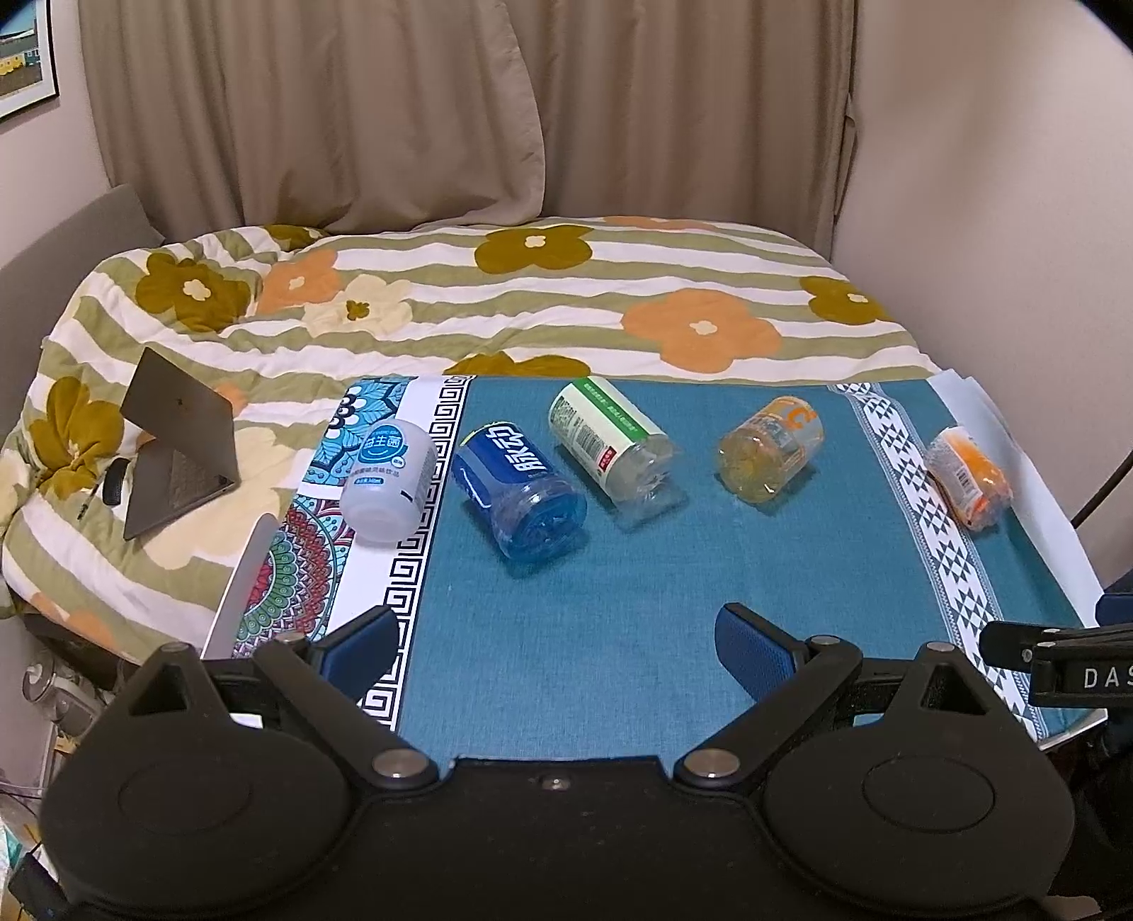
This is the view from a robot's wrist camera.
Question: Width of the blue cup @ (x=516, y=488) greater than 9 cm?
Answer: Nope

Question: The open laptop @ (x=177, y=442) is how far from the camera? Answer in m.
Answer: The camera is 0.599 m from the open laptop @ (x=177, y=442).

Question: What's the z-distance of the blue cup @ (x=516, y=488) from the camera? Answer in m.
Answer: 0.334 m.

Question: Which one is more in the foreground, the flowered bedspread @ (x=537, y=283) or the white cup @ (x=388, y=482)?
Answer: the white cup

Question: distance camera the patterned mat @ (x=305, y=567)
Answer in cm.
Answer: 36.4 cm.

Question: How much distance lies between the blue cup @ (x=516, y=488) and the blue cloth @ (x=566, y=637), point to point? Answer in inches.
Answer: ~4.0 in

